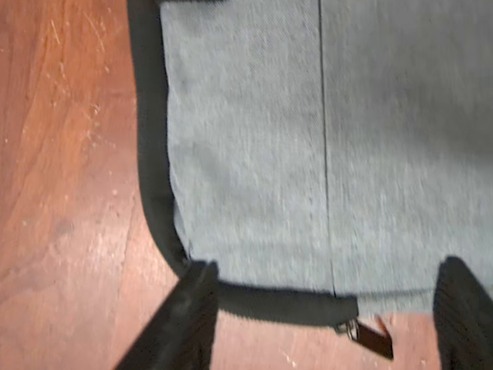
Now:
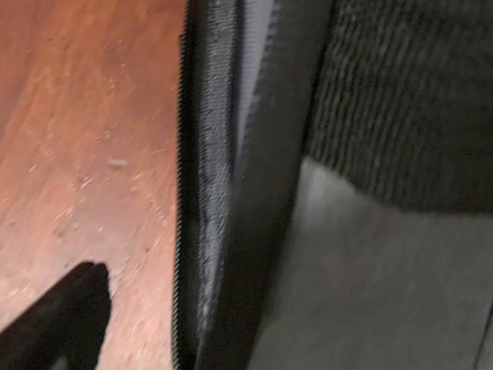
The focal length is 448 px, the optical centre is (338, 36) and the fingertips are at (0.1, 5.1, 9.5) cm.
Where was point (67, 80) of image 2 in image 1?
[68, 29]
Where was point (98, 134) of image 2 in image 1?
[99, 70]
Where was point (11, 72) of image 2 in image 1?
[26, 29]
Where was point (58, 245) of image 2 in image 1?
[84, 161]
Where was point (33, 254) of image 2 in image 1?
[68, 170]
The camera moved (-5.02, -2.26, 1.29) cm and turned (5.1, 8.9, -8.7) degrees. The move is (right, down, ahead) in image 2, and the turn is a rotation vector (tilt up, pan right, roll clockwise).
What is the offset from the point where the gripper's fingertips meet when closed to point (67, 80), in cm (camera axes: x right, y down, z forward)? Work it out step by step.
Match in image 1: (68, 29)
Lens distortion: small
Corrected for the turn = (68, 29) rotated by (-5.1, -8.9, 8.7) degrees = (-35, 19)
Disparity in x = -35 - 67 = -102 px
Pixels from centre = -35 - 338 = -373 px
Depth = (focal length * move right - pixels from centre * move ahead) / disparity = (448 * (-5.02) - (-373) * 1.29) / (-102) = (-2248.96 - (-481.17)) / (-102) = -1767.79 / (-102) = 17.3 cm
Right of the camera = (x - centre x) * depth / focal length = (67 - 338) * 17.3 / 448 = -10.5 cm
Down from the camera = (y - centre y) * depth / focal length = (80 - 36) * 17.3 / 448 = 1.7 cm
From the fingertips = (right, down, depth) - fingertips = (-10.5, 1.7, 17.3) - (0.1, 5.1, 9.5) = (-10.6, -3.4, 7.8) cm
Between the fingers? no
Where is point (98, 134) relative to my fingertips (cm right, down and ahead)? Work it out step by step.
Match in image 1: (99, 70)
Lens distortion: small
Corrected for the turn = (99, 70) rotated by (-5.1, -8.9, 8.7) degrees = (-7, 70)
Disparity in x = -7 - 98 = -105 px
Pixels from centre = -7 - 338 = -345 px
Depth = (focal length * move right - pixels from centre * move ahead) / disparity = (448 * (-5.02) - (-345) * 1.29) / (-105) = (-2248.96 - (-445.05)) / (-105) = -1803.91 / (-105) = 17.2 cm
Right of the camera ≈ -9.3 cm
Down from the camera ≈ 3.5 cm
From the fingertips = (right, down, depth) - fingertips = (-9.3, 3.5, 17.2) - (0.1, 5.1, 9.5) = (-9.4, -1.6, 7.7) cm
Between the fingers? no
